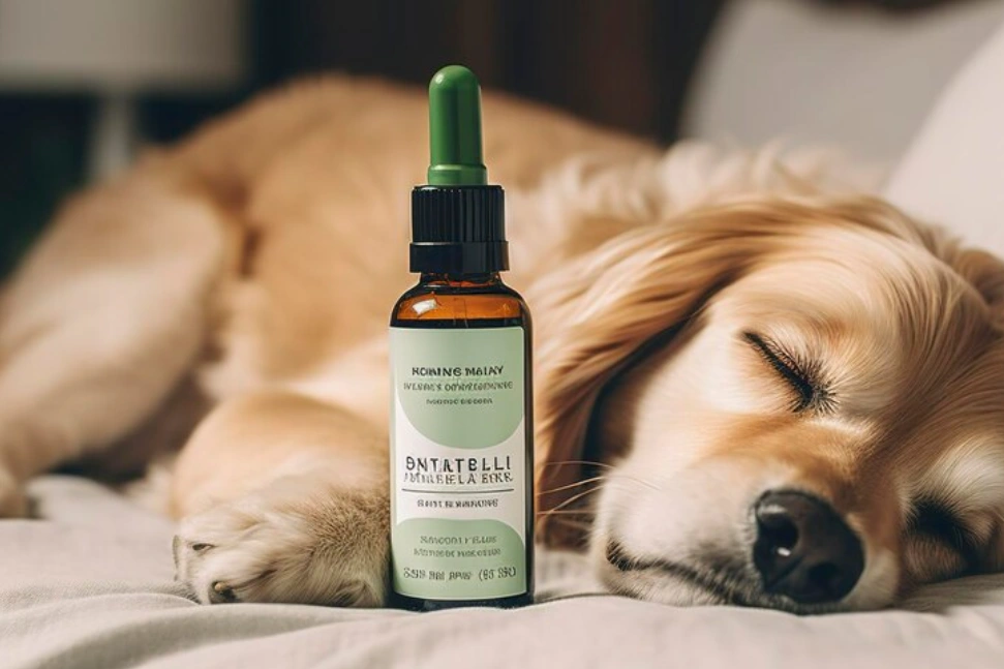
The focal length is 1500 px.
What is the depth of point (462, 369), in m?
0.325
